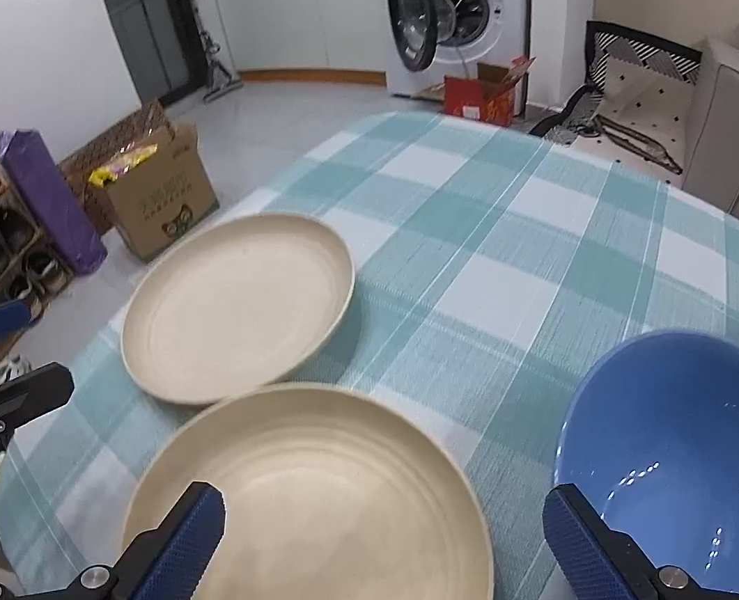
less depth (the spot at pixel <243, 407> vs the spot at pixel <214, 259>)	The spot at pixel <243, 407>.
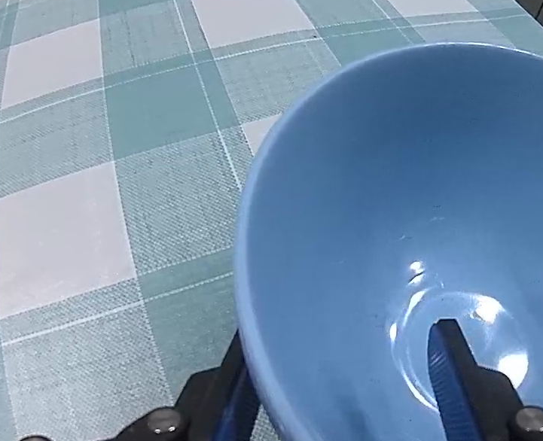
less depth (the spot at pixel <47, 256> vs the spot at pixel <408, 374>)	The spot at pixel <408, 374>.
